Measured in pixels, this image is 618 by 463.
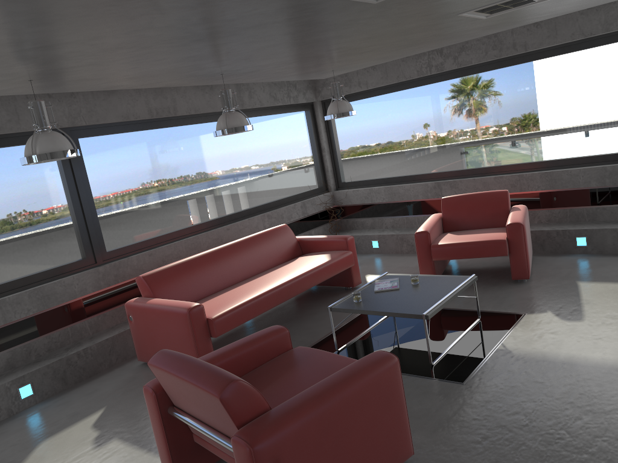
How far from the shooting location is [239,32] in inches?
134

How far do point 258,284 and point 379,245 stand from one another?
119 inches

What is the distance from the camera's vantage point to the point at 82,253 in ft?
18.8

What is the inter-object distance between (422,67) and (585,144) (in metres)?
2.34

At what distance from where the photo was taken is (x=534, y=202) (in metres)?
6.93

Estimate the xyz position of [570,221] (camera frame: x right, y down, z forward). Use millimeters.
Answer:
(3275, -125, 6716)

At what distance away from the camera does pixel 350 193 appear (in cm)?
869

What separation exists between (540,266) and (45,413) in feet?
17.4

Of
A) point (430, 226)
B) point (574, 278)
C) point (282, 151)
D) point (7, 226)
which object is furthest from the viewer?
point (282, 151)

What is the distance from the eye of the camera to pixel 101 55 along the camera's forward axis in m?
3.35

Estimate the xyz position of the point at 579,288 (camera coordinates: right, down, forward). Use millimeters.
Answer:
(2660, 562, 5270)

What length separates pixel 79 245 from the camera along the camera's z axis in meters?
5.72

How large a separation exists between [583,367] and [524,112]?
4.10m

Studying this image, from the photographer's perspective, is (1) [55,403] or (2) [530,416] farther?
(1) [55,403]

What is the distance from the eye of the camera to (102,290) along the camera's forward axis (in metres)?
5.74

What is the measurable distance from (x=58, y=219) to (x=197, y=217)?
181 centimetres

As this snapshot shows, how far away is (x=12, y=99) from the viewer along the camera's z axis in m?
5.09

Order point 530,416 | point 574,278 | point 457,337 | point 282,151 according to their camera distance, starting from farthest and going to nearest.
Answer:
point 282,151 > point 574,278 > point 457,337 > point 530,416

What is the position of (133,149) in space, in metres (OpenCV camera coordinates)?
(-2.05, -0.96, 6.24)

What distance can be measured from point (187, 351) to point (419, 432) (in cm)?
225

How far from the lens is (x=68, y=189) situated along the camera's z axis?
558cm

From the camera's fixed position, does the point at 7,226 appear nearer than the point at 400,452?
No

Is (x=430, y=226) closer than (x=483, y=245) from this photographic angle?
No
